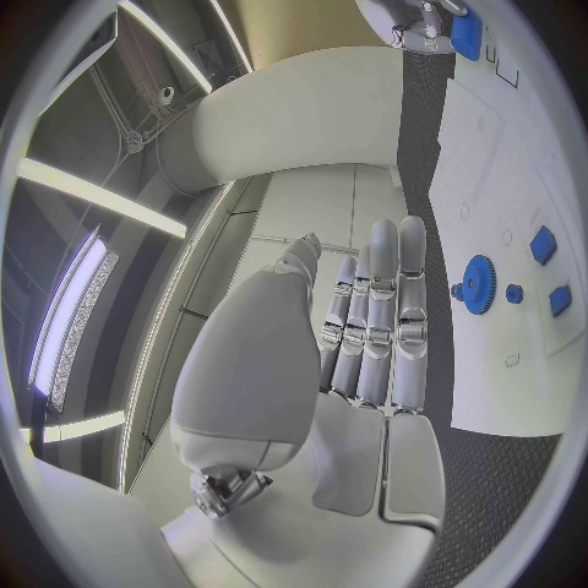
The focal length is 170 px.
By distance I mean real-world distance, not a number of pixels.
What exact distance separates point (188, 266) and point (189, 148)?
1007 millimetres

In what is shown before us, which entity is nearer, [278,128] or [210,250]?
[278,128]

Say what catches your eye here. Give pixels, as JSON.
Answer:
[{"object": "gear", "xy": [475, 283]}]

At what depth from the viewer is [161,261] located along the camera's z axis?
147.1 cm

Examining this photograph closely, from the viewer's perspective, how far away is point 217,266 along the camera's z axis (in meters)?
1.792

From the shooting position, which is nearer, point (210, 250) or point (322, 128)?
point (322, 128)

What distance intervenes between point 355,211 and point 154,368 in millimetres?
2270

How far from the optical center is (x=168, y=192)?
147.5cm

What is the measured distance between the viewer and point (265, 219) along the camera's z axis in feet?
4.678

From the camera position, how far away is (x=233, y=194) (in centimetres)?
216.9

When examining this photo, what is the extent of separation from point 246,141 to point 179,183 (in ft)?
3.466

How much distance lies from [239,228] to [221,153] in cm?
78.6

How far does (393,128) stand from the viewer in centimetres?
80.1

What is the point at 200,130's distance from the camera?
1015mm

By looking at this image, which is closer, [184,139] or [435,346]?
[435,346]

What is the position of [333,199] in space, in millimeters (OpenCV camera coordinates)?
(309, -660, 1305)

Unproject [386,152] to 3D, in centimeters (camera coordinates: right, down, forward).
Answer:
(69.3, -89.4, 100.5)

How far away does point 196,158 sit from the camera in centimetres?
126.2
